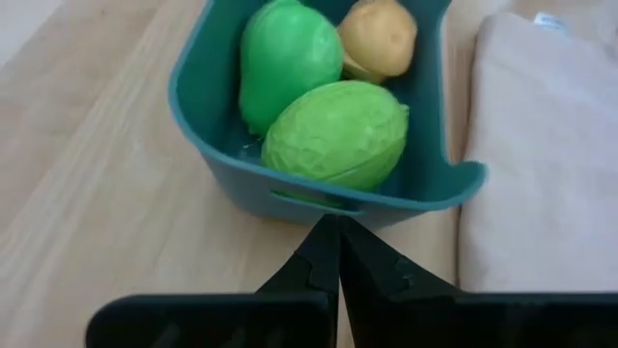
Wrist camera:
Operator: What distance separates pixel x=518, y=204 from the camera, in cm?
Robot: I'd estimate 15.8 centimeters.
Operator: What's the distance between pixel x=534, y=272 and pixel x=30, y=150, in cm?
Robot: That's roughly 23.2 centimeters.
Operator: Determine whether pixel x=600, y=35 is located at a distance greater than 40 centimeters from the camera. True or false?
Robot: false
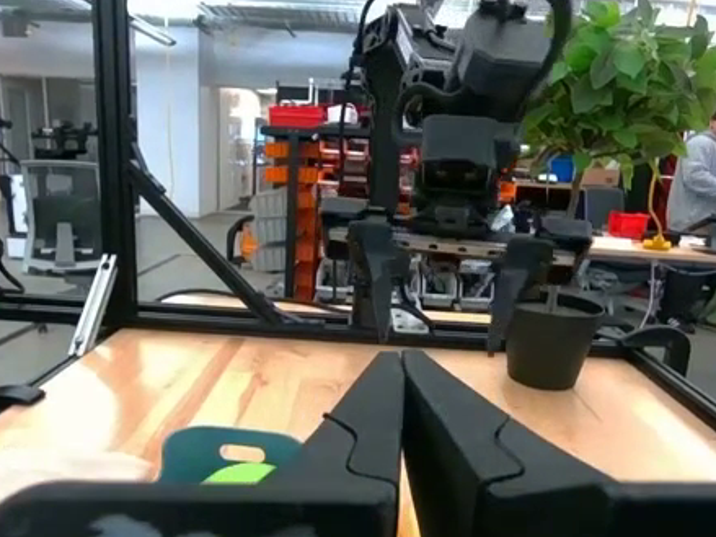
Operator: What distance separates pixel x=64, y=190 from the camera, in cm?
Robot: I'd estimate 300.9 centimeters.
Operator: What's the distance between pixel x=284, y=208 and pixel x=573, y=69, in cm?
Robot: That's roughly 216.9 centimeters.
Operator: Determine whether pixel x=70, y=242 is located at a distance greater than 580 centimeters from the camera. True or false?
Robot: false
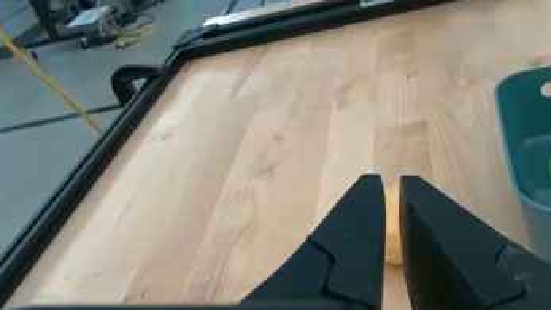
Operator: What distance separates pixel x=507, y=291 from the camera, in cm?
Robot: I'd estimate 5.9 centimeters.
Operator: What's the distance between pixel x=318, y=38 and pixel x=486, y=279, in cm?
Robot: That's roughly 67.1 centimeters.
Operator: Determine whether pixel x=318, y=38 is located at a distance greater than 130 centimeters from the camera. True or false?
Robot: false
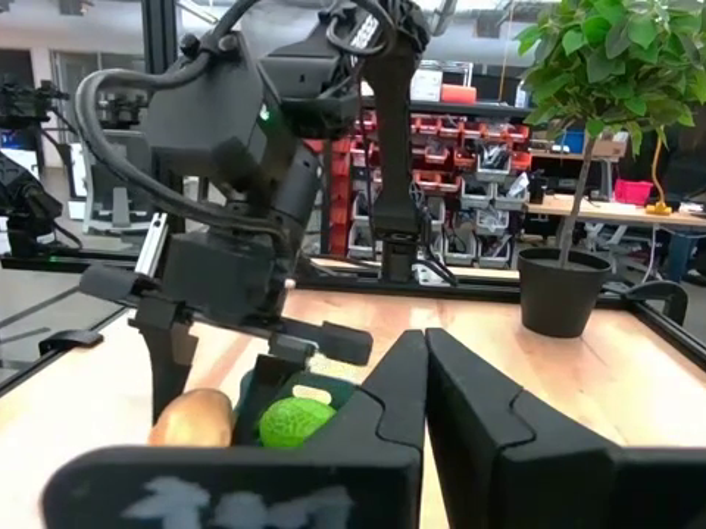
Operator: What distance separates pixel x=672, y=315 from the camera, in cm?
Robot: I'd estimate 70.6 centimeters.
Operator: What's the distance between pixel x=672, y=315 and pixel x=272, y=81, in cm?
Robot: That's roughly 69.8 centimeters.
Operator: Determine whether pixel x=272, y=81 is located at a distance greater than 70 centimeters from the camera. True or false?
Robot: false
